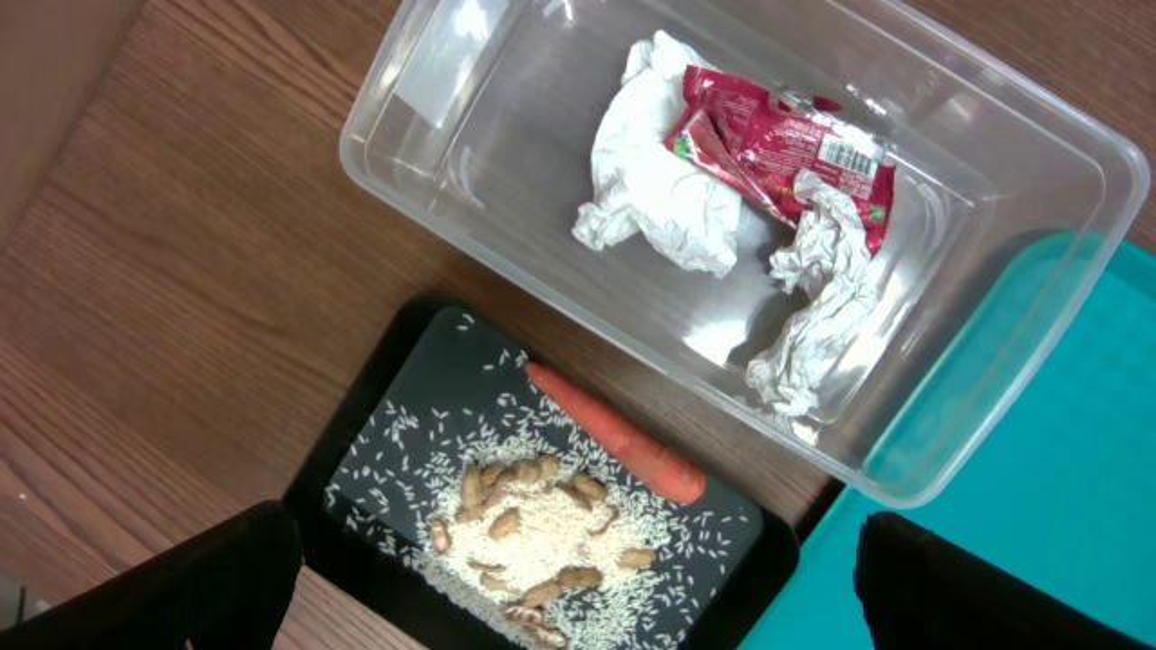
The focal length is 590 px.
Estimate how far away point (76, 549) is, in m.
0.399
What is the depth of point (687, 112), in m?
0.309
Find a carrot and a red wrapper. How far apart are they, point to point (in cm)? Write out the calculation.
Carrot: pixel (663, 470), depth: about 34.4 cm
Red wrapper: pixel (752, 136), depth: about 30.9 cm
Difference in the image plane: about 18.9 cm
Depth difference = 34.4 - 30.9 = 3.5 cm
Total distance = sqrt(difference in the image plane^2 + depth difference^2) = sqrt(18.9^2 + 3.5^2) = 19.2 cm
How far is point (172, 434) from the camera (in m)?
0.391
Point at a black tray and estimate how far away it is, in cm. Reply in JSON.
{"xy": [439, 336], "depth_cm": 37.3}
